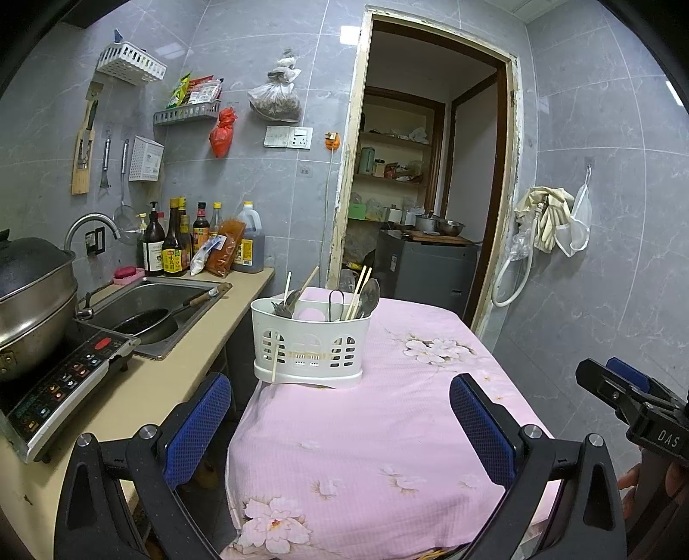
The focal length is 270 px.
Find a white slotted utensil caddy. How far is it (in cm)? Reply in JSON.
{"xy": [310, 347], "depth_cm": 39.2}
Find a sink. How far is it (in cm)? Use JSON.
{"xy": [158, 302], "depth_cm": 70.3}
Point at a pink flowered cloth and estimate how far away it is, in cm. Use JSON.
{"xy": [378, 431], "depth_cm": 33.8}
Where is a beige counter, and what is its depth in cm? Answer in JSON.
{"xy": [129, 405], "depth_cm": 27.5}
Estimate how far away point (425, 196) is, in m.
2.067
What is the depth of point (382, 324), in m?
0.672
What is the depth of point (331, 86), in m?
0.747
